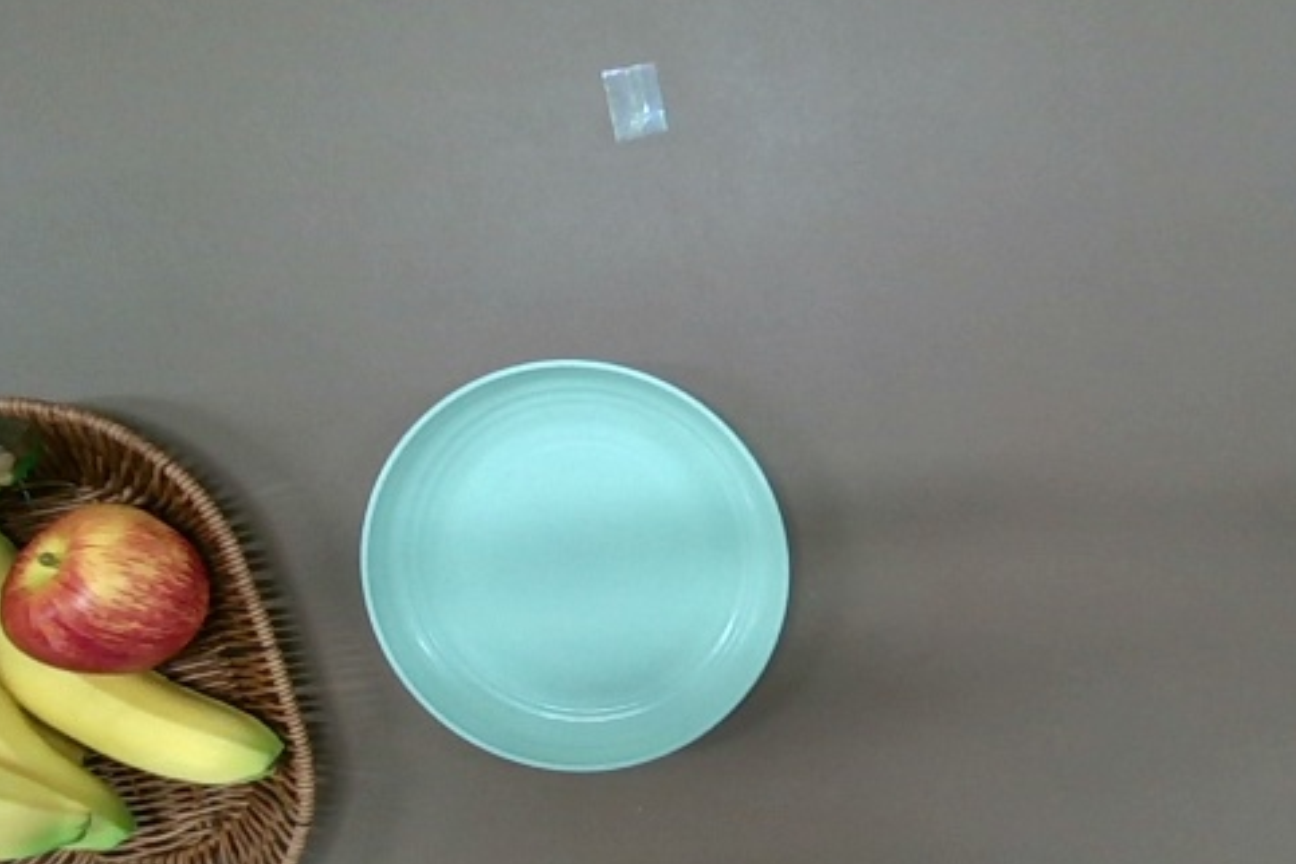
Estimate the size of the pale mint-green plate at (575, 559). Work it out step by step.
True size ≈ 19.7 cm
Edges: (363, 564), (787, 564)
Size in pixels = 787 − 363 = 424 px
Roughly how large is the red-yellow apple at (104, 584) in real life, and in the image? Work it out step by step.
True size ≈ 7.1 cm
Edges: (104, 505), (104, 672)
Size in pixels = 672 − 505 = 167 px
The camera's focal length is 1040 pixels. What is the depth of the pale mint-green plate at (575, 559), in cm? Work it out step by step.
Depth = focal length × true size ÷ size in pixels = 1040 × 19.7 ÷ 424 = 48.3 cm
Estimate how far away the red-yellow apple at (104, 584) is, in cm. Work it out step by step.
Depth = focal length × true size ÷ size in pixels = 1040 × 7.1 ÷ 167 = 44.2 cm
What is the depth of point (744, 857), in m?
0.544
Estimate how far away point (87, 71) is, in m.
0.454
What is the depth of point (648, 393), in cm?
47.7
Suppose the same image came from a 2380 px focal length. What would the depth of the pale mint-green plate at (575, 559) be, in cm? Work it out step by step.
Depth = focal length × true size ÷ size in pixels = 2380 × 19.7 ÷ 424 = 110.6 cm
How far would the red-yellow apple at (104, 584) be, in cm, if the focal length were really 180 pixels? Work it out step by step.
Depth = focal length × true size ÷ size in pixels = 180 × 7.1 ÷ 167 = 7.7 cm
